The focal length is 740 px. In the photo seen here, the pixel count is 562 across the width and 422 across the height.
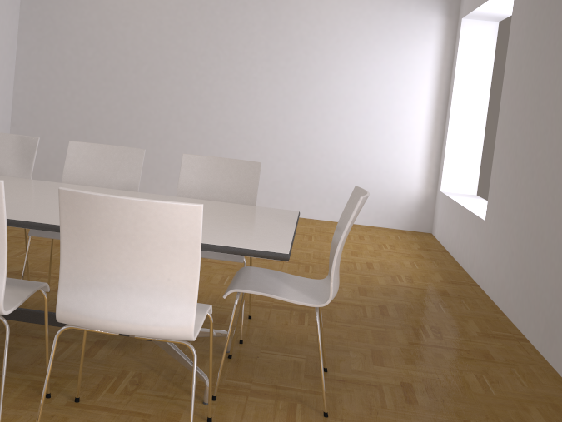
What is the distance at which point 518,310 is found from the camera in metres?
4.96

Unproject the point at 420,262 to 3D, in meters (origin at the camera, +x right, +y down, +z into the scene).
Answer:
(1.27, 0.46, 6.83)

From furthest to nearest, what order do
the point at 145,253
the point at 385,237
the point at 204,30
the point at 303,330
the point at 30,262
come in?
the point at 204,30 → the point at 385,237 → the point at 30,262 → the point at 303,330 → the point at 145,253

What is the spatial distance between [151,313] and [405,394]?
5.14 feet

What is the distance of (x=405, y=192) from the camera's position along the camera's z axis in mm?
8682

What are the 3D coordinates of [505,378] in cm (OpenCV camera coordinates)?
(115, 85, 392)

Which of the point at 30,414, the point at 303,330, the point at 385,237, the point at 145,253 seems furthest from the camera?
the point at 385,237

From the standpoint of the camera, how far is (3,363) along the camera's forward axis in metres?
2.53

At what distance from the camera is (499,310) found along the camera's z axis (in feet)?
17.6

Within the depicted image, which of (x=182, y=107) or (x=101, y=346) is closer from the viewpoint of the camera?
(x=101, y=346)

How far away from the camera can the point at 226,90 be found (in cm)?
865

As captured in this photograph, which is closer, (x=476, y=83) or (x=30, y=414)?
(x=30, y=414)

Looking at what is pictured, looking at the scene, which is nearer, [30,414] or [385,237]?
[30,414]

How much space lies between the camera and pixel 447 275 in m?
6.37

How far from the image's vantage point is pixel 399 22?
332 inches

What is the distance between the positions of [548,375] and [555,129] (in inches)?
57.8

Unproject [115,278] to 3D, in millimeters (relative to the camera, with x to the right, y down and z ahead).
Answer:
(-544, 221, 2418)

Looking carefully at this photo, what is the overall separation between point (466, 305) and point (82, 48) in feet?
18.4

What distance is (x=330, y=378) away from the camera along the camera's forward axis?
3603 millimetres

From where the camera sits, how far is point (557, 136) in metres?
4.49

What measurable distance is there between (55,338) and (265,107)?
251 inches

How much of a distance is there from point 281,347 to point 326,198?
4890mm

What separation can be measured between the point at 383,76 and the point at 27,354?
19.9 feet
